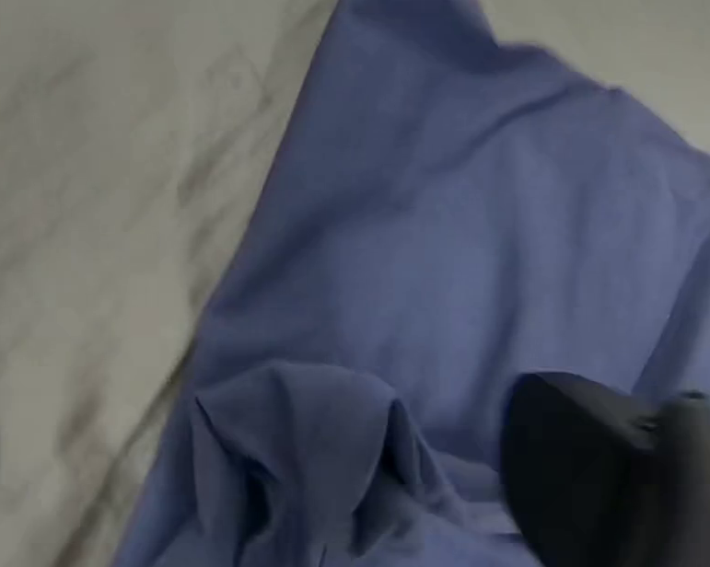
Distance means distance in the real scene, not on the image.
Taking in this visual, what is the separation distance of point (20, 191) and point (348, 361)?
124 mm

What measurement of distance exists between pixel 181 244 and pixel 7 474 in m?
0.095

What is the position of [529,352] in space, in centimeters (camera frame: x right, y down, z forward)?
(7.0, 3.0, 20.8)

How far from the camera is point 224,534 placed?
14.8 centimetres

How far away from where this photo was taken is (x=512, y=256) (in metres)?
0.217

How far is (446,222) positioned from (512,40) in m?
0.132

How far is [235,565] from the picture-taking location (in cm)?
14.9

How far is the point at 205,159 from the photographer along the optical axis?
0.178m

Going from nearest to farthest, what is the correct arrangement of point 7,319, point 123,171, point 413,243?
point 7,319
point 123,171
point 413,243

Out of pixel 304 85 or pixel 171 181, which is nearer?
pixel 171 181

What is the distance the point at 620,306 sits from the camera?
0.792ft

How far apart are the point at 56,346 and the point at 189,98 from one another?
10.3 cm

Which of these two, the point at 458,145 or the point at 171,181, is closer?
the point at 171,181

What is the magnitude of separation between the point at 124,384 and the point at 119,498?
36 mm

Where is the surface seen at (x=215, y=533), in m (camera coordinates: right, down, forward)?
(-0.038, 0.078, 0.147)

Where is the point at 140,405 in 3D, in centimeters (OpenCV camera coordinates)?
(-6.3, 4.0, 15.2)

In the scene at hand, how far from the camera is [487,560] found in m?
0.171

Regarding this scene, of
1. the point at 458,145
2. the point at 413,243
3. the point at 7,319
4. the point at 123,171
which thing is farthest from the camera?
the point at 458,145

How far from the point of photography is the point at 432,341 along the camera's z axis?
0.635 feet

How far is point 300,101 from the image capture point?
0.196m

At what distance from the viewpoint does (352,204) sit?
19.2cm

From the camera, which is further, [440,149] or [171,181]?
[440,149]
